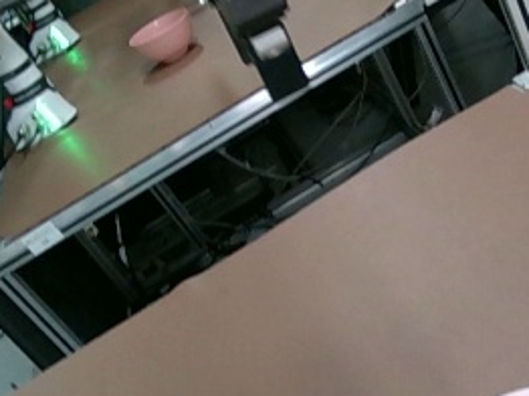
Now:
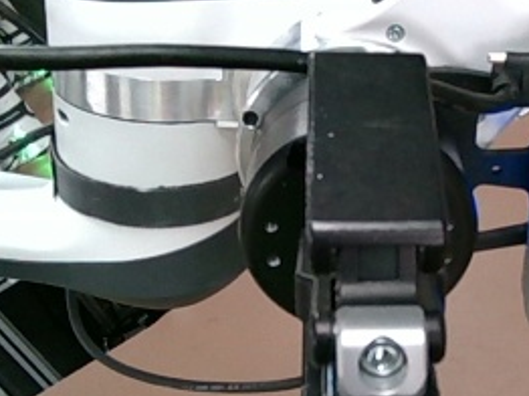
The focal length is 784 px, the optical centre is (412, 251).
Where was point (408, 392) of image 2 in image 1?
moved
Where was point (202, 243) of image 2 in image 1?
moved
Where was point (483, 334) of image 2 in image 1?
[480, 305]
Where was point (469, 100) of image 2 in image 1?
moved
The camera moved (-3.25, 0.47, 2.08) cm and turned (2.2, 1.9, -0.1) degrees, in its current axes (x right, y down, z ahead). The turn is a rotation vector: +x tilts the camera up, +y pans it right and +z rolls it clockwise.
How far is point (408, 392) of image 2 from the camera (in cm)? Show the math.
Match in image 1: it moved, so can't triangulate
Estimated depth ≈ 14.4 cm
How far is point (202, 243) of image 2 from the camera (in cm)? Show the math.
Match in image 1: it moved, so can't triangulate
Estimated depth ≈ 31.1 cm
